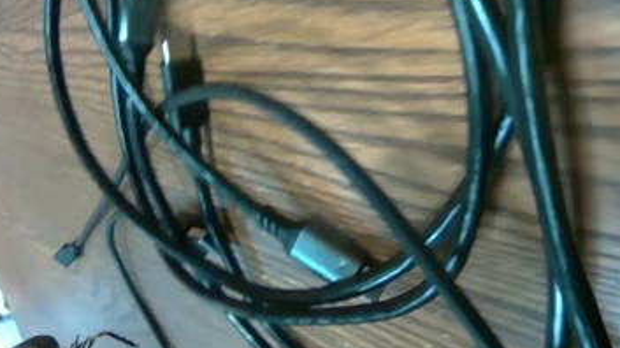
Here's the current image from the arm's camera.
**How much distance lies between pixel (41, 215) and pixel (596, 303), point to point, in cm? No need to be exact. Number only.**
44

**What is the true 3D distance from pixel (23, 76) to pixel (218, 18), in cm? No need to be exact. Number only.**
23

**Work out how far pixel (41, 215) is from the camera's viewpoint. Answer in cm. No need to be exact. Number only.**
45

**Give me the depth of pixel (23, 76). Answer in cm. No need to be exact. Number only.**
35

